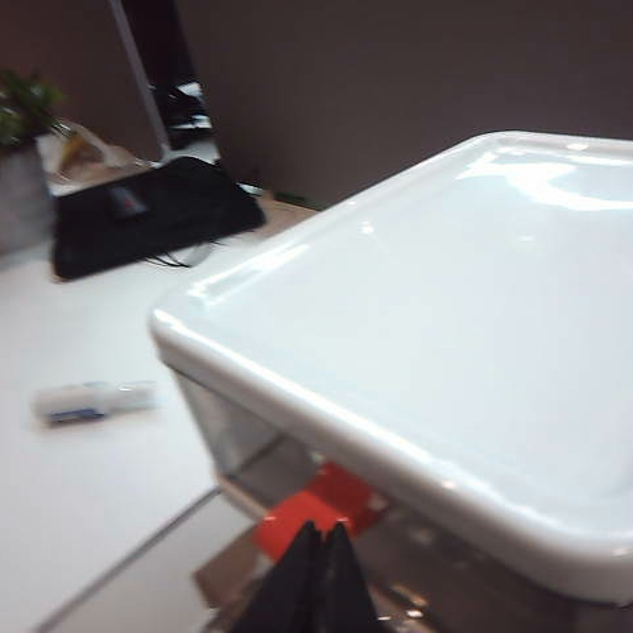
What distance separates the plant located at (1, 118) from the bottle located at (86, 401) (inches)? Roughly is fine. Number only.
20
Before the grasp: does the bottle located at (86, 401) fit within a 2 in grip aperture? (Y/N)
Y
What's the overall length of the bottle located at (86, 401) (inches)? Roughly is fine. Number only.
4
